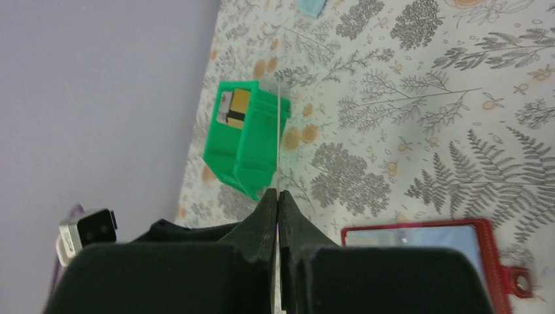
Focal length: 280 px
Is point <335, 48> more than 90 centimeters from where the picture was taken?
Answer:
no
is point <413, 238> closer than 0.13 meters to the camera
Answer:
no
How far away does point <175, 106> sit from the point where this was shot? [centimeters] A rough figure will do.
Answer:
74 centimeters
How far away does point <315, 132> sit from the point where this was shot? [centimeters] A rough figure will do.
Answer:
42 centimeters
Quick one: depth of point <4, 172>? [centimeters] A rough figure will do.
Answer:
55 centimeters
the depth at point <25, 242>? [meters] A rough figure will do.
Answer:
0.59 meters
